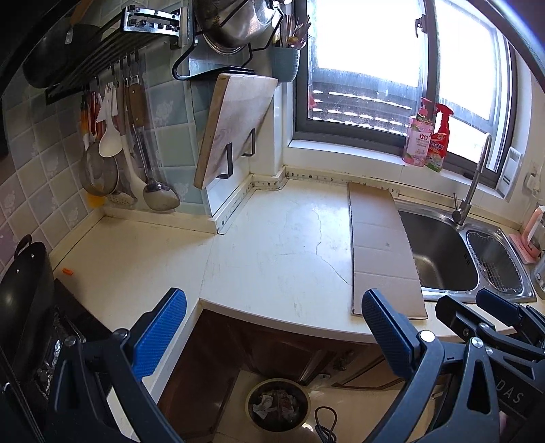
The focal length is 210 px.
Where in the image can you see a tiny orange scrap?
(67,271)

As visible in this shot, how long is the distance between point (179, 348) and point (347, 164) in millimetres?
734

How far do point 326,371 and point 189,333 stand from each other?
419 mm

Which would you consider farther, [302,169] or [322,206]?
[302,169]

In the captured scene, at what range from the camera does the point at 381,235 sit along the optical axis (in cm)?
49.0

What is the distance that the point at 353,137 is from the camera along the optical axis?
2.449 feet

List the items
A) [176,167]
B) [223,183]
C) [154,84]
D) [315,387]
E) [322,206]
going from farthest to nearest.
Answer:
[315,387] > [322,206] > [223,183] > [176,167] > [154,84]

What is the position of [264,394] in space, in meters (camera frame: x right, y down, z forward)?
(-0.028, 0.700, 0.701)

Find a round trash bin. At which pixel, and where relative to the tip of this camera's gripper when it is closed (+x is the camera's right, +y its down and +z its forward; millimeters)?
(277, 403), offset (26, 689, 531)

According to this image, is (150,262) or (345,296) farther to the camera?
(150,262)

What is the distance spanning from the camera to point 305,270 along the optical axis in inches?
16.74

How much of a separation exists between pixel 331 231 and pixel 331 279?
15.6 cm

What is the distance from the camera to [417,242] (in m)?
0.664

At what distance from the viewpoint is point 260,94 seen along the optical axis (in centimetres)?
41.4

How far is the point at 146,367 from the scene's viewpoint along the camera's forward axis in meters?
0.063

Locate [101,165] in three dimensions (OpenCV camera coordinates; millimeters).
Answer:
(-451, -175, 402)

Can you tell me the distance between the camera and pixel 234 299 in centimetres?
37.4

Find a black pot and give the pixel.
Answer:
[24, 293]

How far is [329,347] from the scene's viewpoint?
14.76 inches

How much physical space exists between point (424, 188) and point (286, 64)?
0.653m
